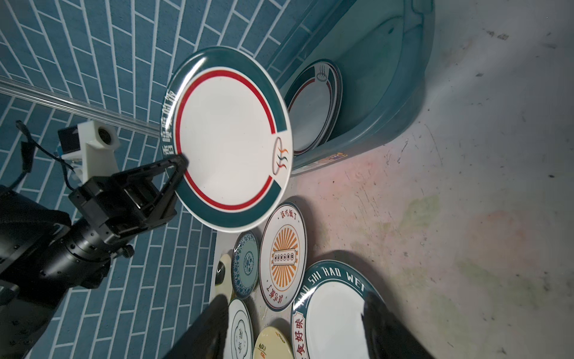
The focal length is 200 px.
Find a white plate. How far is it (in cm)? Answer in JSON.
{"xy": [284, 243], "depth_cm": 40.2}
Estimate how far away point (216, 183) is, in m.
0.24
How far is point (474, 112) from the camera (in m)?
0.20
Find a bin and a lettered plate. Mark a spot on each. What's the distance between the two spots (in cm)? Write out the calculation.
Bin: pixel (373, 35), depth ≈ 31.3 cm
Lettered plate: pixel (226, 125), depth ≈ 21.9 cm
Offset in the image plane ≈ 25.4 cm
Depth offset = 31.3 − 21.9 = 9.4 cm
Total distance = √(offset in the image plane² + depth offset²) = √(25.4² + 9.4²) = 27.1 cm
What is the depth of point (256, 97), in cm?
19.2
